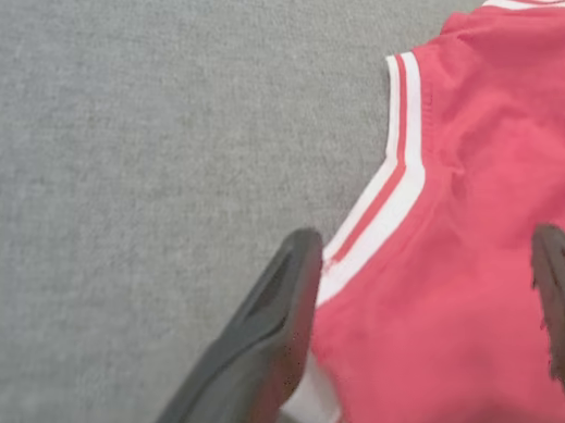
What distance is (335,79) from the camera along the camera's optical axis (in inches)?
8.85

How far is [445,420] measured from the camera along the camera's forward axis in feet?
0.398

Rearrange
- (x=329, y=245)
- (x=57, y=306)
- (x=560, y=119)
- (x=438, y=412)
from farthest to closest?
(x=560, y=119)
(x=329, y=245)
(x=57, y=306)
(x=438, y=412)

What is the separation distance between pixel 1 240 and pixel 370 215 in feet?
0.330

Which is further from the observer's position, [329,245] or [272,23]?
[272,23]

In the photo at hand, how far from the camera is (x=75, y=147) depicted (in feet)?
0.584

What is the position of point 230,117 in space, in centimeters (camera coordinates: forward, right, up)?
(19.9, -1.8, 3.3)

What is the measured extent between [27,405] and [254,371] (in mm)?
82

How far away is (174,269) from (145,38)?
0.097 meters

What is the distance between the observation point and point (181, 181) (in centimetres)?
17.9

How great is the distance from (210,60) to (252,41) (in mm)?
23

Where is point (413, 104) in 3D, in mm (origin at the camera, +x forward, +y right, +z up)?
(215, 53, 45)

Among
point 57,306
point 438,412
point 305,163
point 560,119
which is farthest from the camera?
point 560,119

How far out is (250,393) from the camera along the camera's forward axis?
0.076m

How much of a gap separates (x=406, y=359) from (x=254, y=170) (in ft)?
0.275

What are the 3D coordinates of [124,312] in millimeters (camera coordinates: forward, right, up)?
(153, -40, -26)

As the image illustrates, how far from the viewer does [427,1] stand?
0.956ft

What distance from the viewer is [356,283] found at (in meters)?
0.156

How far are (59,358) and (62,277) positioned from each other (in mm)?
21

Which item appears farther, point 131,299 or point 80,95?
point 80,95

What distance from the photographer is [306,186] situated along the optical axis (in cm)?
18.8

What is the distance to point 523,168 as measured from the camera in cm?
20.4
